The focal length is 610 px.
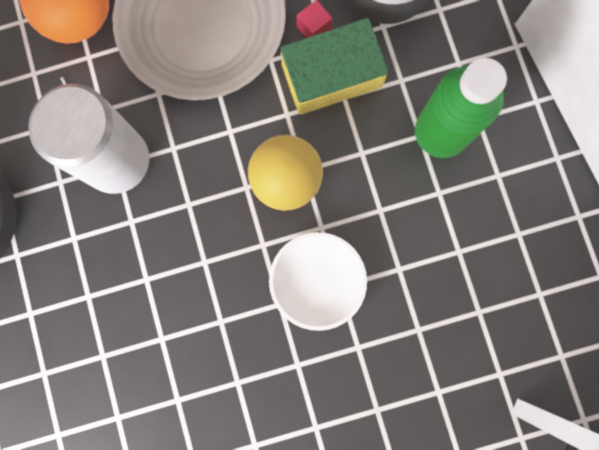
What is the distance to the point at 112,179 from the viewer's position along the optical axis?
1.712 ft

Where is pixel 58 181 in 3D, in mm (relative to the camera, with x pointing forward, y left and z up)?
(575, 233, 42)

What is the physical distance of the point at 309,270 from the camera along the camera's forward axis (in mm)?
559

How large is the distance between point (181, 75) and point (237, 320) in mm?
240

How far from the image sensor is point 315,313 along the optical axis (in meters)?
0.552

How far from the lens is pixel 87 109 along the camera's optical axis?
45.8cm

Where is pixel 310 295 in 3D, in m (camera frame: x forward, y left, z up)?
(0.556, -0.010, -0.064)

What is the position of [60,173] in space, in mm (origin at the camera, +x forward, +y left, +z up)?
(576, 232, 50)

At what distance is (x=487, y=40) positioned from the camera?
59.1 cm

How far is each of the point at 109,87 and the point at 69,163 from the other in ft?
0.522

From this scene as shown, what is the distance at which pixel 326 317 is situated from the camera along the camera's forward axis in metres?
0.548

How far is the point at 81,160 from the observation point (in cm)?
45.5

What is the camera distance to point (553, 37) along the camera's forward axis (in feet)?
1.770

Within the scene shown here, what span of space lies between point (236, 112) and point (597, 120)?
0.320 m

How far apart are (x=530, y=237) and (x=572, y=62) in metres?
0.155

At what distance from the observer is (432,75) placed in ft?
1.926
